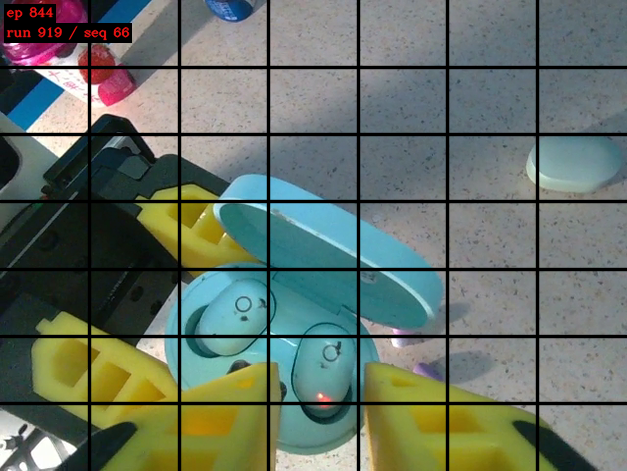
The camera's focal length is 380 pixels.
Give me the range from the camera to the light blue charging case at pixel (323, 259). ~99 millimetres.
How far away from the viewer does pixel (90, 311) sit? ~136 millimetres.
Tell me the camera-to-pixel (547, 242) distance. ~291 millimetres.
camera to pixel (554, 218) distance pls ~295 millimetres.
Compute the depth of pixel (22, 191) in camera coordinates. ~120 millimetres.
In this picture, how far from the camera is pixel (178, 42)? ~482 millimetres.
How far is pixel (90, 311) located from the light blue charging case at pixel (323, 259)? ~93 millimetres.
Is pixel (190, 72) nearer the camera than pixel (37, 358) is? No.
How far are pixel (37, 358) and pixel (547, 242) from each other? ~317 millimetres.
